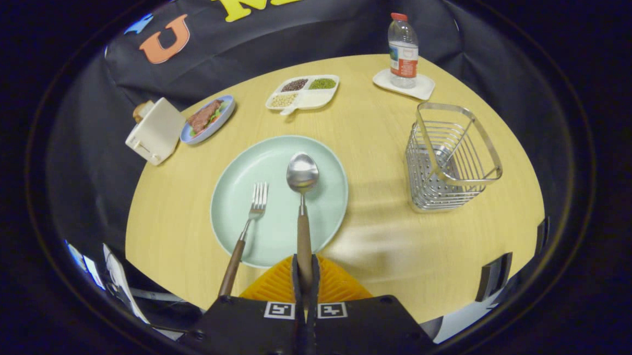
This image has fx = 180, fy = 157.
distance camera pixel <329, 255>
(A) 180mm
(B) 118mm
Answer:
A
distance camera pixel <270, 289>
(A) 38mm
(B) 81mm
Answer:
B
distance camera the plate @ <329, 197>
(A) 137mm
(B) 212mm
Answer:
B
